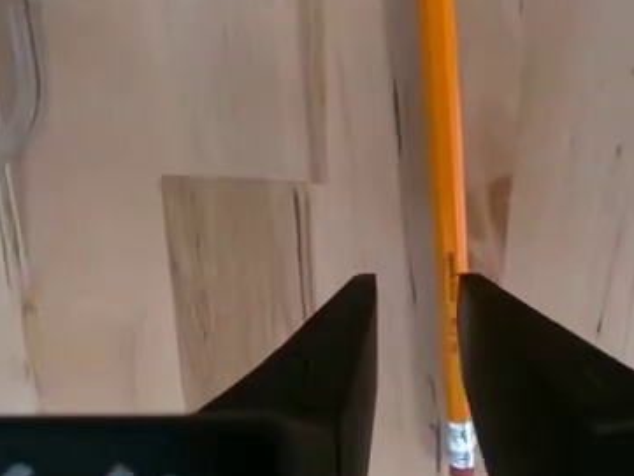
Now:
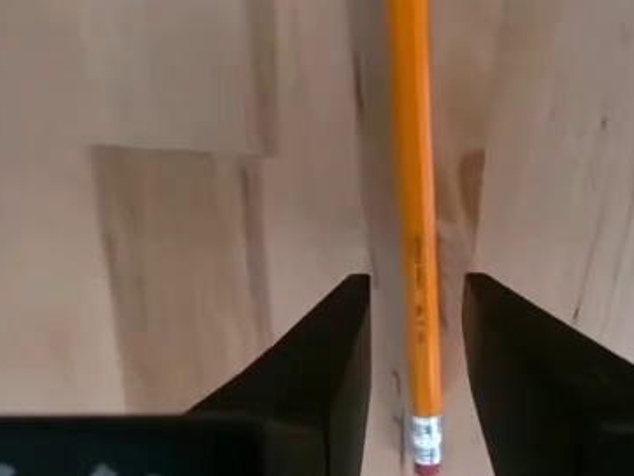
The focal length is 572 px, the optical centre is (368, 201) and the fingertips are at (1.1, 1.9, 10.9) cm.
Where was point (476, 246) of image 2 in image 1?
[505, 264]
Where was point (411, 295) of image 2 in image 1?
[445, 308]
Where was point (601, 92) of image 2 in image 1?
[616, 123]
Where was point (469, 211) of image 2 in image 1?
[498, 232]
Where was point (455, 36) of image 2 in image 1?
[484, 79]
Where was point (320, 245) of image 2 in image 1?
[363, 264]
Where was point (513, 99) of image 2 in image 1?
[537, 130]
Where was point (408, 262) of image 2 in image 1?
[442, 278]
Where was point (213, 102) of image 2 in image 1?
[269, 136]
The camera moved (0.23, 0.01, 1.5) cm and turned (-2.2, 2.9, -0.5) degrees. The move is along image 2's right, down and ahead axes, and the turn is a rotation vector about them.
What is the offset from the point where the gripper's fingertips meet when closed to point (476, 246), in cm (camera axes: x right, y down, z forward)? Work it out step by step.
Match in image 1: (505, 264)
Lens distortion: small
With the camera's turn undone = (505, 264) rotated by (2.2, -2.9, 0.5) degrees = (474, 242)
Parallax in y = 242 − 246 = -4 px, too small to triangulate
Depth ≈ 12.8 cm
Right of the camera = (x − centre x) × depth ÷ focal length = (476 − 368) × 12.8 ÷ 572 = 2.4 cm
Down from the camera = (y − centre y) × depth ÷ focal length = (246 − 201) × 12.8 ÷ 572 = 1.0 cm
Offset = (right, down, depth) − fingertips = (2.4, 1.0, 12.8) − (1.1, 1.9, 10.9) = (1.3, -0.9, 1.9) cm
Is that point where the fingertips would close? no
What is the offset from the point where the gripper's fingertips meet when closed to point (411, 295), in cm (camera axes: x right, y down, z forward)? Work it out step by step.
Match in image 1: (445, 308)
Lens distortion: small
With the camera's turn undone = (445, 308) rotated by (2.2, -2.9, 0.5) degrees = (414, 285)
Parallax in y = 285 − 295 = -10 px
Pixels from centre = 285 − 201 = 84 px
Depth = (focal length × move down − pixels from centre × move ahead) ÷ parallax = (572 × 0.01 − 84 × 1.5) ÷ (-10) = (5.72 − 126) ÷ (-10) = -120.28 ÷ (-10) = 12.0 cm
Right of the camera = (x − centre x) × depth ÷ focal length = (411 − 368) × 12.0 ÷ 572 = 0.9 cm
Down from the camera = (y − centre y) × depth ÷ focal length = (295 − 201) × 12.0 ÷ 572 = 2.0 cm
Offset = (right, down, depth) − fingertips = (0.9, 2.0, 12.0) − (1.1, 1.9, 10.9) = (-0.2, 0.1, 1.1) cm
Is that point where the fingertips would close? maybe
